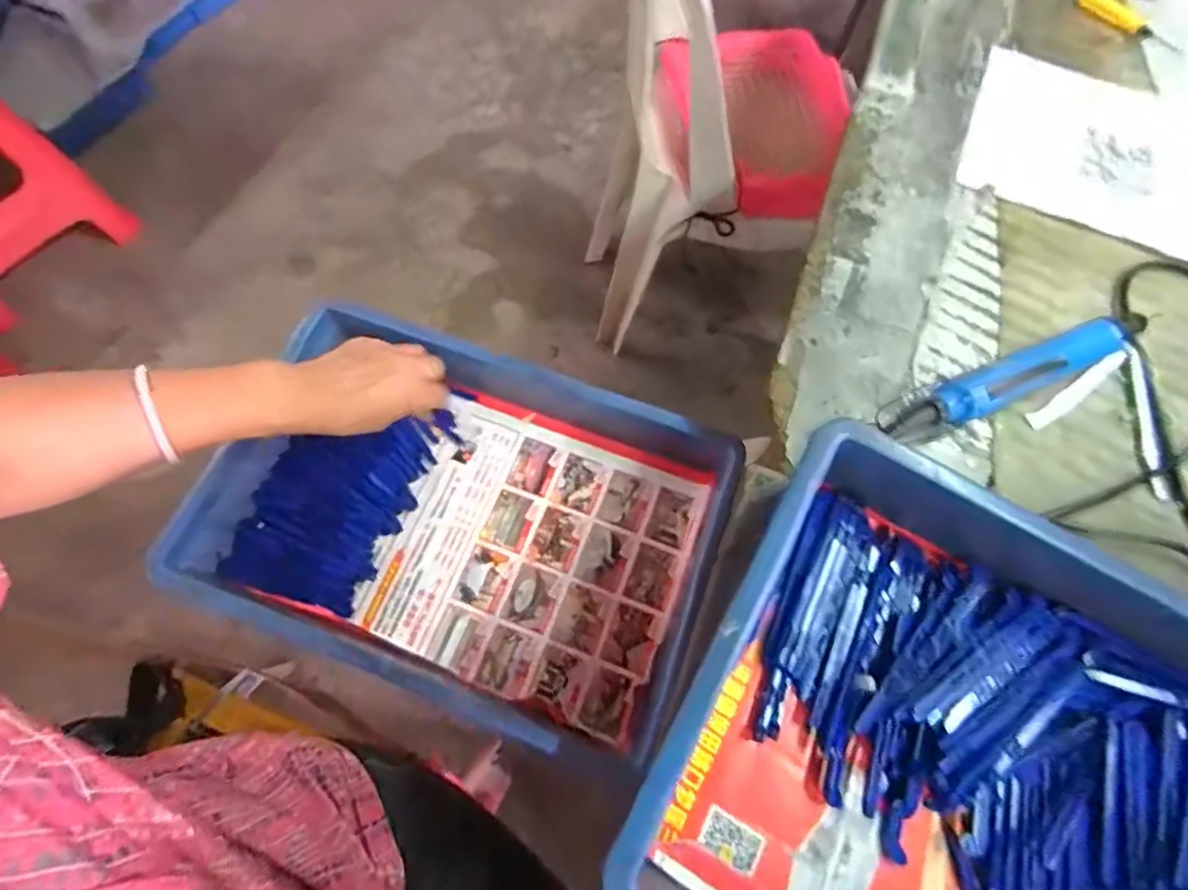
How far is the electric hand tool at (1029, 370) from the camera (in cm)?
44.1
